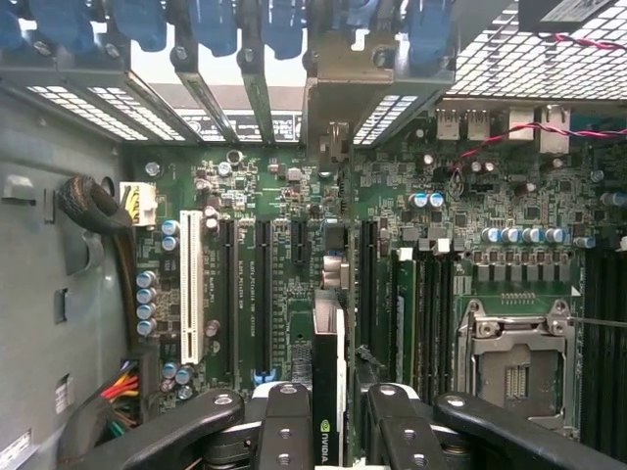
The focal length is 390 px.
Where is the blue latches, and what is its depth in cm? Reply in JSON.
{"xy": [215, 19], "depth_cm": 10.4}
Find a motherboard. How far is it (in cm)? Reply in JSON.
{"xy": [295, 225], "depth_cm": 21.9}
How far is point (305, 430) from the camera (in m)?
0.086
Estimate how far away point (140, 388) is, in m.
0.203
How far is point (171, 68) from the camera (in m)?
0.124
